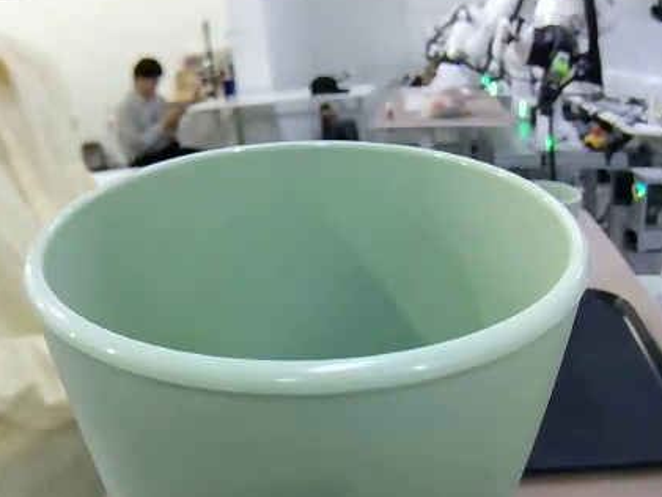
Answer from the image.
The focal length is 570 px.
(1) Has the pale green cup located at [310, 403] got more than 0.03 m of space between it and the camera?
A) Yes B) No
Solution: A
